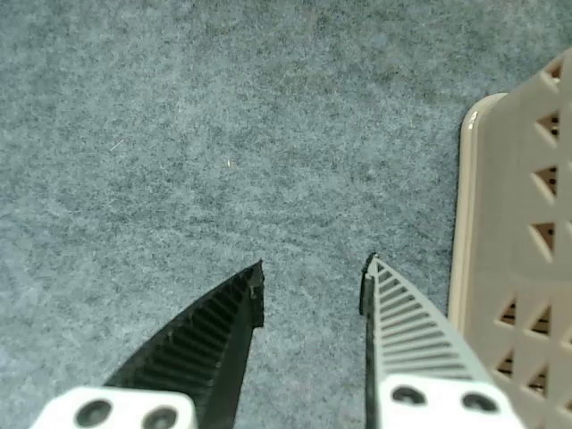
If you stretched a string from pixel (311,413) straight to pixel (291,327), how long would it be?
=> Approximately 31 mm.
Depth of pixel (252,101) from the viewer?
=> Approximately 158 mm.
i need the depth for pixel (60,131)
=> Approximately 155 mm.
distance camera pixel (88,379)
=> Approximately 147 mm.
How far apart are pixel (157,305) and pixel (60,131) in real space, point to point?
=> Approximately 76 mm.
